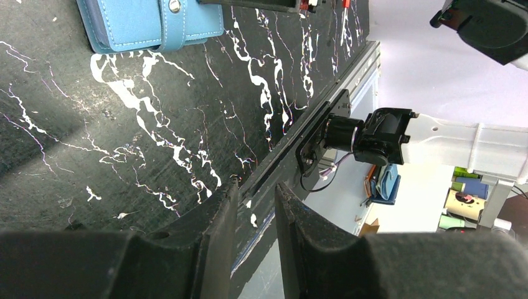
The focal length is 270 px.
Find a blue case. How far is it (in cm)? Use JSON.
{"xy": [129, 25], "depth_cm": 18.3}
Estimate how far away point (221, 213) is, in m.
0.11
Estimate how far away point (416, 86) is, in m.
0.66
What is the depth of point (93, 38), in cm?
18.3
